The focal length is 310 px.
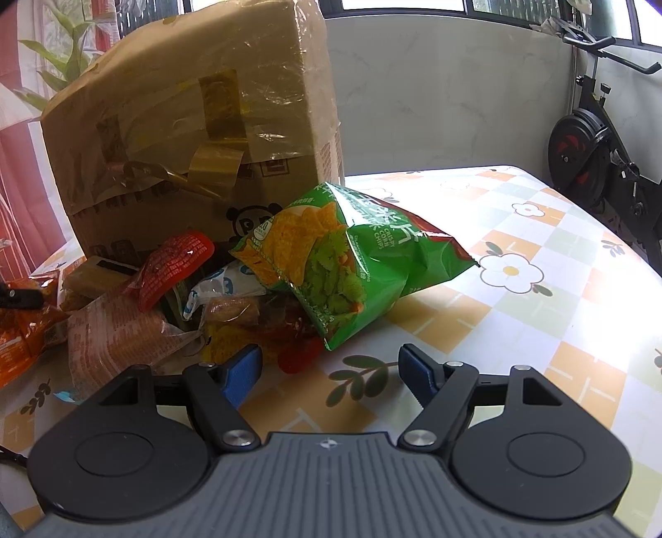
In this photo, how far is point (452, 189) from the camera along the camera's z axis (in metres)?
0.383

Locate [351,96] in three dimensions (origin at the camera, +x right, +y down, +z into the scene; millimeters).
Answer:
(99, -844, 1282)

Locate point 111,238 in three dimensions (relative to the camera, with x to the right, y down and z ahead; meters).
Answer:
(-0.221, -0.038, 0.255)

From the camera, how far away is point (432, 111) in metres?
1.305

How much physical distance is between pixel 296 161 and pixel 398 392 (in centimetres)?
16.2

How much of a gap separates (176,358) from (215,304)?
4.9cm

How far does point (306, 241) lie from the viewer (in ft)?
0.581

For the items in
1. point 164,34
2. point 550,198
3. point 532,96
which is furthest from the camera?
point 532,96

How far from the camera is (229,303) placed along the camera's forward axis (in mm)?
180

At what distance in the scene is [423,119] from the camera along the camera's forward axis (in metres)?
1.334

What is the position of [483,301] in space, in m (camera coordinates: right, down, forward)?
(0.107, 0.018, 0.199)

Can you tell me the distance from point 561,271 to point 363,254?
18.3 centimetres

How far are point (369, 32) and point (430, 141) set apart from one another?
62.7 centimetres

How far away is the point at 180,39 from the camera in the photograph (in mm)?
149

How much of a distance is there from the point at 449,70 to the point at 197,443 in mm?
1629

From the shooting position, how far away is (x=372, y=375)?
0.539 feet

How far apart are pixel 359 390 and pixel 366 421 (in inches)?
0.76

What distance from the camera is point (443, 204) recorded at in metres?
0.345

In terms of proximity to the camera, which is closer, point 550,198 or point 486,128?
point 550,198

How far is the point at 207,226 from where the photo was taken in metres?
0.240

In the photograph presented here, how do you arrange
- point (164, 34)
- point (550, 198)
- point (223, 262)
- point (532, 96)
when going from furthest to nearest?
point (532, 96)
point (550, 198)
point (223, 262)
point (164, 34)

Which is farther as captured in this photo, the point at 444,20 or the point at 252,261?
the point at 444,20

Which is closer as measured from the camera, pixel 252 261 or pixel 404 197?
pixel 252 261
